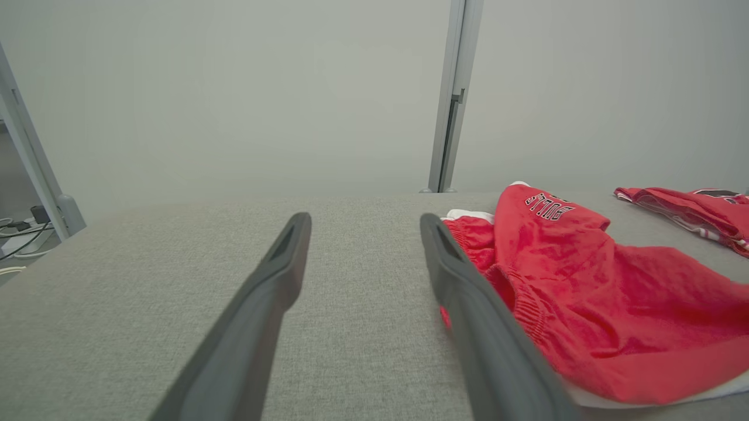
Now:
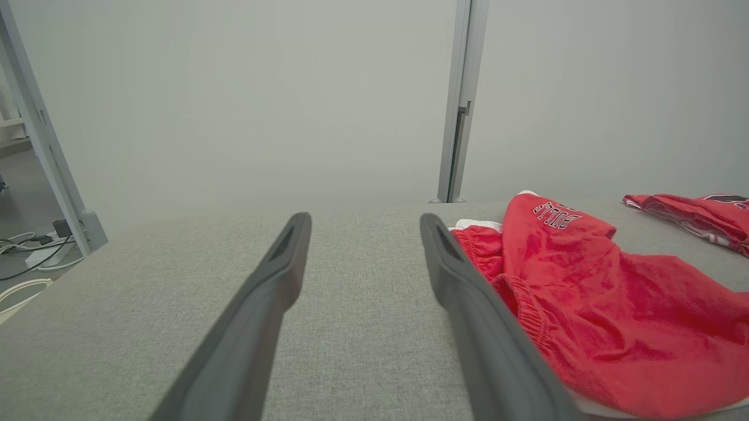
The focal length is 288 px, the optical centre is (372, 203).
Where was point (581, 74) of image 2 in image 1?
[577, 64]
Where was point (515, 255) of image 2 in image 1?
[507, 247]
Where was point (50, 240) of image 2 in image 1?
[28, 226]
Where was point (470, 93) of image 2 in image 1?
[464, 82]
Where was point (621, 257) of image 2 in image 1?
[616, 249]
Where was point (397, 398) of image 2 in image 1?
[381, 397]
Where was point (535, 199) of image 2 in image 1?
[528, 190]
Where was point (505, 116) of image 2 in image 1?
[499, 105]
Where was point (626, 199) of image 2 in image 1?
[617, 191]
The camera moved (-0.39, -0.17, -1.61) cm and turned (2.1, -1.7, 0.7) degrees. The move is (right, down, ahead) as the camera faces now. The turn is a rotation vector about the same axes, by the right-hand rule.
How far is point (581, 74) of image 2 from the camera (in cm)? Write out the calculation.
Match in image 1: (577, 64)
Lens distortion: small
Without the rotation = (577, 64) rotated by (-2.1, 1.7, -0.7) degrees = (585, 71)
Parallax in x = 585 - 581 = 4 px, too small to triangulate
Estimated depth ≈ 68.3 cm
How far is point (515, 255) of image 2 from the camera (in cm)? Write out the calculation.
Match in image 1: (507, 247)
Lens distortion: small
Without the rotation = (507, 247) rotated by (-2.1, 1.7, -0.7) degrees = (519, 257)
Parallax in x = 519 - 515 = 4 px, too small to triangulate
Estimated depth ≈ 29.1 cm
